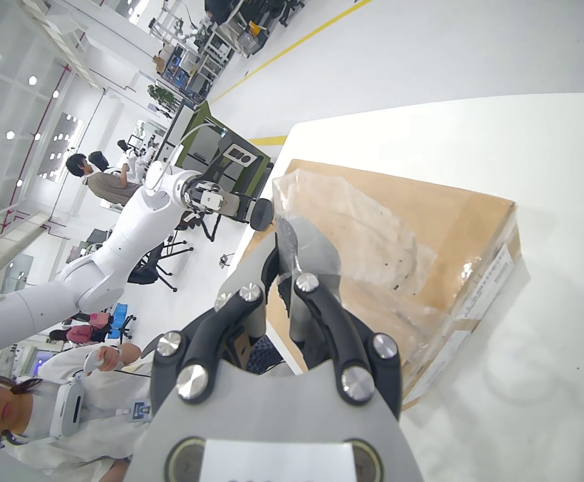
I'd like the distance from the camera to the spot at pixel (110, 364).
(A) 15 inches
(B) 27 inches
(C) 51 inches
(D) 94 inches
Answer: (B)
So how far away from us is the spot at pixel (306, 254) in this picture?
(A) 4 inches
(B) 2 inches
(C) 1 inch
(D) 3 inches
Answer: (A)
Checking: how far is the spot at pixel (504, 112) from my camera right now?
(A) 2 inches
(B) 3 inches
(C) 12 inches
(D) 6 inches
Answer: (C)
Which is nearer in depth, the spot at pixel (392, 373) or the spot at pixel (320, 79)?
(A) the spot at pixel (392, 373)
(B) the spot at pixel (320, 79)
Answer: (A)
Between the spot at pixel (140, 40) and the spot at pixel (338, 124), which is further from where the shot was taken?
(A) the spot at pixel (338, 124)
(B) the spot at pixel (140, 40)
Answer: (B)
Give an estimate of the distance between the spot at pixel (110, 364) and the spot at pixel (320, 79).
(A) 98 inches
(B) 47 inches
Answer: (A)
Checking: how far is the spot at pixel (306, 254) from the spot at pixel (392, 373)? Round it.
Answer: 2 inches
